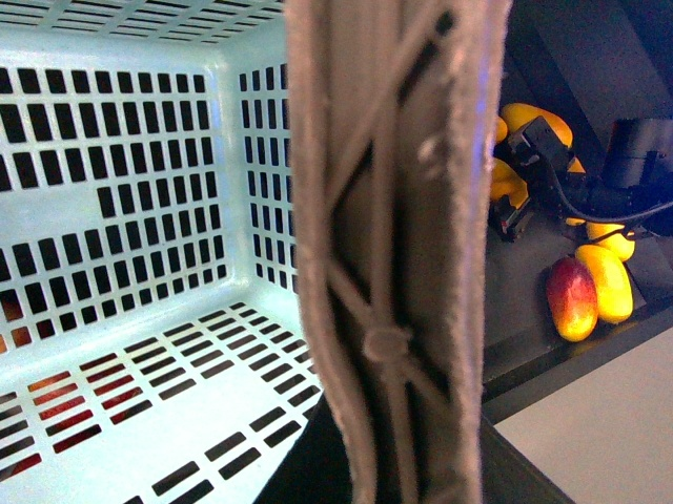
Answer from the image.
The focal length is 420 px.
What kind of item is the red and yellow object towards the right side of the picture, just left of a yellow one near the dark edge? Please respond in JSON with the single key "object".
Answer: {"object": "fruit"}
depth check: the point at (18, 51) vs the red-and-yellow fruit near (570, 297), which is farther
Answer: The red-and-yellow fruit near (570, 297)
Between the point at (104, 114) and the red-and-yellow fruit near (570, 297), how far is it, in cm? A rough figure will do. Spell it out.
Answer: Fifty-nine centimetres
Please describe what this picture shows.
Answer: A brown, ribbed gripper finger extends down the middle of the view, with a white slotted plastic basket on the left and, on the right, a dark surface holding yellow and red fruit beside a black mechanical device with a cable.
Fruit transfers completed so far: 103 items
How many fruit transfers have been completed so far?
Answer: 103 items
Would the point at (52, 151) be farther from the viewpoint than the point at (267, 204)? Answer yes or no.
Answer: No
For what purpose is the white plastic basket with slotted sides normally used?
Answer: It is normally used for holding, storing or carrying items.
